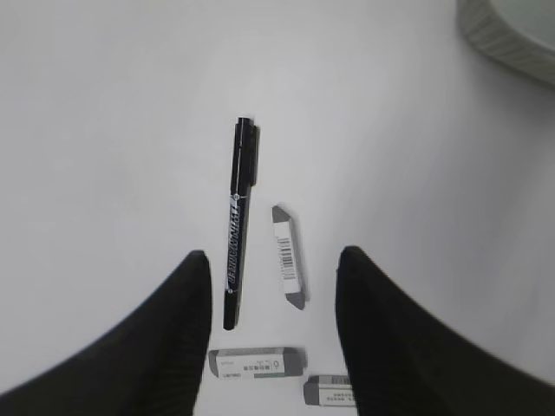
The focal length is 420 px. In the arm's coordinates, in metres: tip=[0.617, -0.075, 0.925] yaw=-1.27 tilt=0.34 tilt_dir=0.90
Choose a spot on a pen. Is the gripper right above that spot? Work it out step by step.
Pen: at (238, 222)
Where the gripper would land: (316, 197)
Offset right in the picture: about -0.046 m
Offset up in the picture: about -0.015 m
Picture right, in the arm's axes = (cos(yaw), sin(yaw)) = (cos(-1.27), sin(-1.27)) = (0.296, -0.955)
Picture up, in the arm's axes = (-sin(yaw), cos(yaw)) = (0.955, 0.296)
Move = offset right * picture right + offset up * picture up = -0.046 * (0.296, -0.955) + (-0.015) * (0.955, 0.296) = (-0.028, 0.039) m
Goal = tip + move = (0.617, -0.075) + (-0.028, 0.039) = (0.589, -0.036) m
Distance to move = sqrt((-0.028)^2 + 0.039^2) = 0.048 m
Lined up (within 0.02 m)? 0.048 >= 0.02, so no
